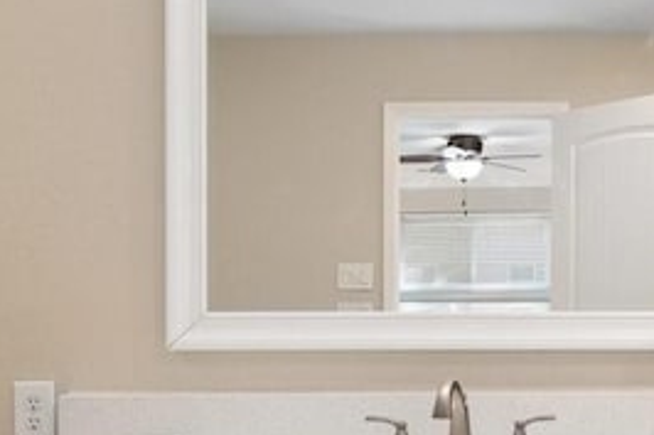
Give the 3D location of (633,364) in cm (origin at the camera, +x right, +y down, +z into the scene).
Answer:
(58, 28, 143)

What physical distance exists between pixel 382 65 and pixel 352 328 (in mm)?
500

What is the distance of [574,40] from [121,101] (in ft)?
2.83

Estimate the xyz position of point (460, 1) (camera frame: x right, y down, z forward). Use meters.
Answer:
(0.26, -0.41, 1.51)

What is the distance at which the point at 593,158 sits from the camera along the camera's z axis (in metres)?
1.42

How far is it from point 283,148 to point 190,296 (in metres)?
0.33

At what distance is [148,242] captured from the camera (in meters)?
1.61

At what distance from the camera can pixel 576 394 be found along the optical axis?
4.66 feet

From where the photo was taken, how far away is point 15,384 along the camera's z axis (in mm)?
1626

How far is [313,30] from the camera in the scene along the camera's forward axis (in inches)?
61.7

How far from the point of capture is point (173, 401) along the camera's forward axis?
5.08 feet

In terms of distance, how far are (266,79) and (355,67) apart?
169 mm

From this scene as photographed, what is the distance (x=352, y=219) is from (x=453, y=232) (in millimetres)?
191

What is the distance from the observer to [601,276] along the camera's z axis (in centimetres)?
143

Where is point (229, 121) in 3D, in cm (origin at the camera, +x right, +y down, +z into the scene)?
(-17, -18, 159)

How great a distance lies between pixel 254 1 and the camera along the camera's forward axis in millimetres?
1598

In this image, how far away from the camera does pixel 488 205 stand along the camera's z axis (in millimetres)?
1454

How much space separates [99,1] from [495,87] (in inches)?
30.1
